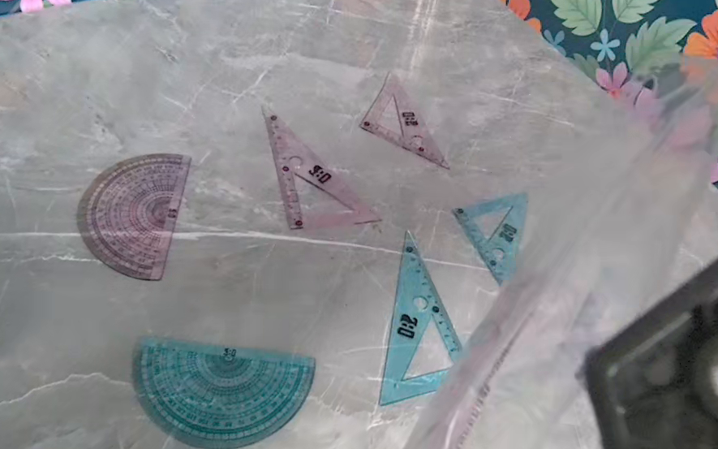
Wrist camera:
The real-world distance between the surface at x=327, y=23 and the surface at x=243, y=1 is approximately 3.0 inches.
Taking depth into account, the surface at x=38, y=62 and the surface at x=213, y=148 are 5.5 inches apart.
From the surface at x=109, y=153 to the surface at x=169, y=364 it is 6.2 inches.
